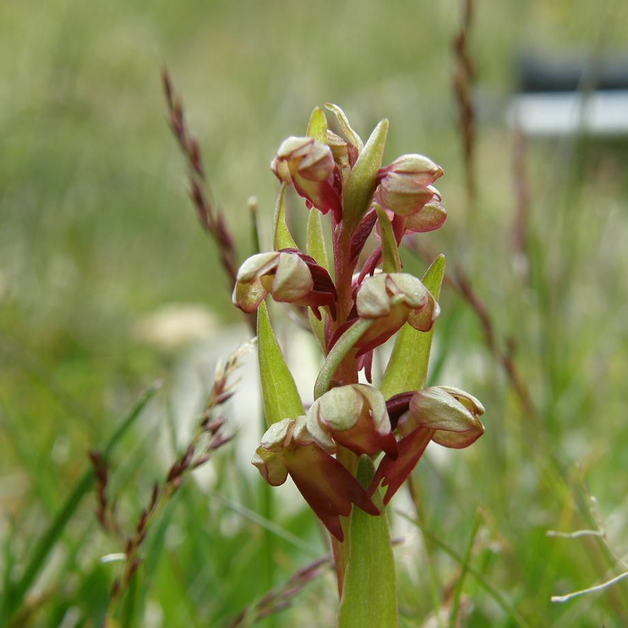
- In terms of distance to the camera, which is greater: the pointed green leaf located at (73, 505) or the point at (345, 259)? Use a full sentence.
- Depth comparison of the pointed green leaf located at (73, 505) and the point at (345, 259): the farther is the pointed green leaf located at (73, 505).
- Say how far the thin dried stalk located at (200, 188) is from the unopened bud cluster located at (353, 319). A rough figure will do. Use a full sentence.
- The Euclidean distance from the thin dried stalk located at (200, 188) to the unopened bud cluster located at (353, 319) measures 0.05 metres.
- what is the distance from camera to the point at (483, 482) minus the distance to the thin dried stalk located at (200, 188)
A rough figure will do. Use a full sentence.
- The additional distance from the camera to the point at (483, 482), beyond the thin dried stalk located at (200, 188), is 0.05 metres.
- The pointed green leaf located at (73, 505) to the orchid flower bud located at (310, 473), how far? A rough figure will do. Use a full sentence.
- The 3D distance between the pointed green leaf located at (73, 505) and the orchid flower bud located at (310, 473) comes to 0.05 metres.
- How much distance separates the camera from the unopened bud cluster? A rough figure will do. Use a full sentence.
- The distance from the camera to the unopened bud cluster is 0.11 metres.
